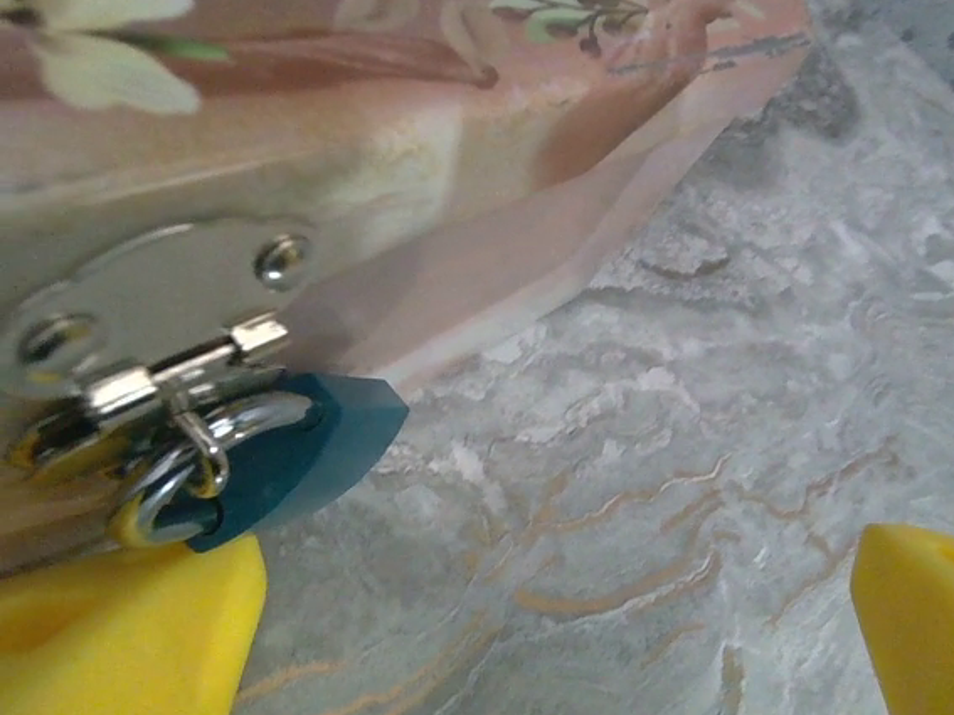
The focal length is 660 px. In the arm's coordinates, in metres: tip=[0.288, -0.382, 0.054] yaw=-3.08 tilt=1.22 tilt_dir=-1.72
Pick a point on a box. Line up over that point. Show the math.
Box: pixel (421, 128)
Going straight down, the gripper lands at: (444, 624)
Gap right in the image ≈ -0.039 m
Gap up in the image ≈ 0.020 m
Image right, in the arm's axes = (cos(yaw), sin(yaw)) = (cos(-3.08), sin(-3.08)) = (-0.998, -0.062)
Image up, in the arm's axes = (-sin(yaw), cos(yaw)) = (0.062, -0.998)
Move = gap right × image right + gap up × image up = -0.039 × (-0.998, -0.062) + 0.020 × (0.062, -0.998) = (0.040, -0.018) m
Target = tip + move = (0.288, -0.382) + (0.040, -0.018) = (0.328, -0.400) m
Distance to move = √(0.040² + (-0.018)²) = 0.044 m
Lined up already (within 0.02 m)? 0.044 ≥ 0.02, so no
